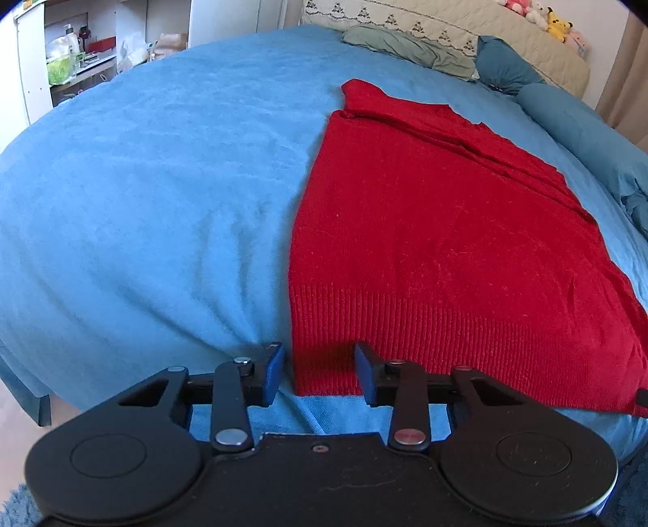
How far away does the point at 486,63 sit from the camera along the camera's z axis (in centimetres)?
112.3

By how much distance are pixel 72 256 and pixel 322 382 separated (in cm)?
16.9

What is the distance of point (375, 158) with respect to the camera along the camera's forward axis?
0.269 meters

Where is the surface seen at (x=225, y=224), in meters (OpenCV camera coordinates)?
(-0.060, -0.037, 0.180)

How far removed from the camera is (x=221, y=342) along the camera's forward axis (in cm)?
14.0

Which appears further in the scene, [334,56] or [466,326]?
[334,56]

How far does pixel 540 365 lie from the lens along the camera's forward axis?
0.148m

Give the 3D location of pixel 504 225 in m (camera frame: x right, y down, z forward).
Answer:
(0.176, -0.057, 0.247)

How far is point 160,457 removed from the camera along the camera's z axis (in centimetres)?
4.9

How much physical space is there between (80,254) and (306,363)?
15.3cm

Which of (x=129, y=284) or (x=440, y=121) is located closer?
(x=129, y=284)

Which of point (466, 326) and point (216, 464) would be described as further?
point (466, 326)

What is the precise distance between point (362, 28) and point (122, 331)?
5.043 ft

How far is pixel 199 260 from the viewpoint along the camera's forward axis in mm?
161

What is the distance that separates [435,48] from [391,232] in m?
1.412

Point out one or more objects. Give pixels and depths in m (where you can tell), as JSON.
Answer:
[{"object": "bedspread", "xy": [161, 202], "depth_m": 0.181}, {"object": "bunched duvet", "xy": [567, 118]}, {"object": "knitted sweater", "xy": [438, 243], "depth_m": 0.204}, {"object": "pillow", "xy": [409, 48], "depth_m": 1.012}, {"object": "blue bed", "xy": [141, 182], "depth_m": 0.188}]

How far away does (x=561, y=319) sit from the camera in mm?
181

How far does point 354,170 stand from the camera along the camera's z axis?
0.245 m
